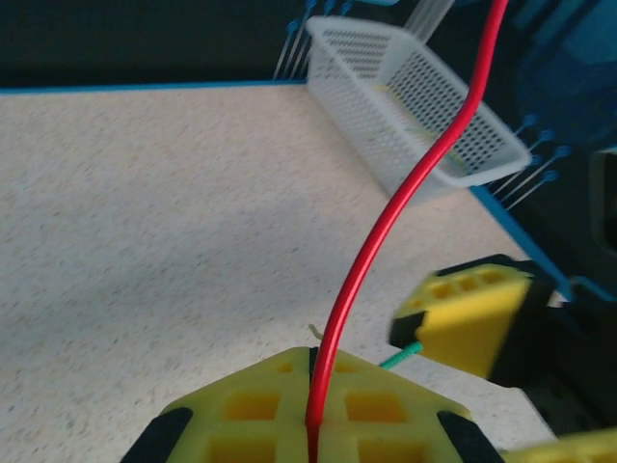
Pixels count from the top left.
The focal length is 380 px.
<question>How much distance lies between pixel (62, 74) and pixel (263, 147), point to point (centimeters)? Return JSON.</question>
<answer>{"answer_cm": 25.2}</answer>
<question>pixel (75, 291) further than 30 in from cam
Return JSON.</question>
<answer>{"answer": false}</answer>
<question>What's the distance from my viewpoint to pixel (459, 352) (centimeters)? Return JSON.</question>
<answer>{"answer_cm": 17.2}</answer>
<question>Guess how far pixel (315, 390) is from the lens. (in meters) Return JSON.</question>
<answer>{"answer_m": 0.061}</answer>
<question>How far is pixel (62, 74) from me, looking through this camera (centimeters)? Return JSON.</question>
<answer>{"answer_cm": 44.0}</answer>
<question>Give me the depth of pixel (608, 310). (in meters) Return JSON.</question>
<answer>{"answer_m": 0.150}</answer>
